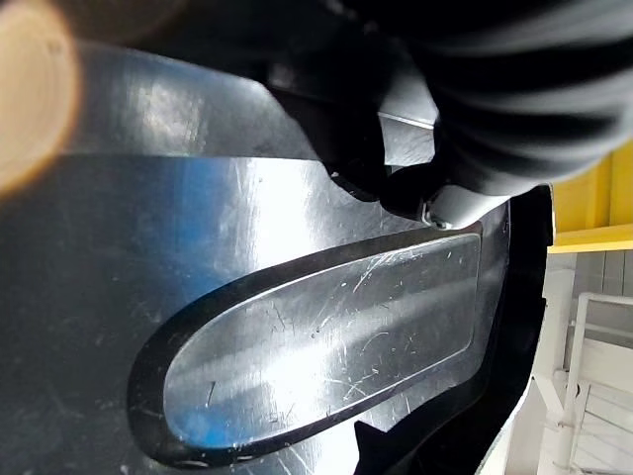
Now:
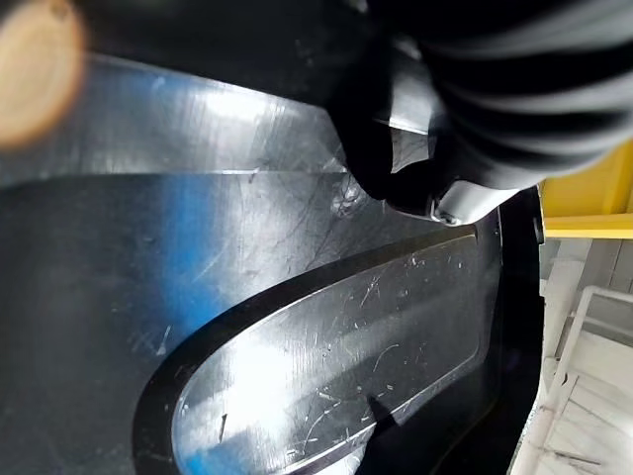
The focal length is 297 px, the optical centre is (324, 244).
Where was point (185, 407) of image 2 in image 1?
moved
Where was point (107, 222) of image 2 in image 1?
moved
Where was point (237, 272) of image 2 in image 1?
moved
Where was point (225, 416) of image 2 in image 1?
moved
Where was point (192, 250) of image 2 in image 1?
moved
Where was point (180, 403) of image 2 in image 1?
moved
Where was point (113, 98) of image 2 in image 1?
moved
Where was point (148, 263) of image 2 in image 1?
moved
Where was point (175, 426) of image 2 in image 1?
moved
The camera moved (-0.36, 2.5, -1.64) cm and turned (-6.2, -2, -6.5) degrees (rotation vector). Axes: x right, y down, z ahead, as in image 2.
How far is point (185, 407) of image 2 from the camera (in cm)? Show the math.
In image 1: it moved, so can't triangulate
Estimated depth ~ 6.5 cm
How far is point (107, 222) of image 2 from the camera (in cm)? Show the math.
In image 1: it moved, so can't triangulate
Estimated depth ~ 5.4 cm
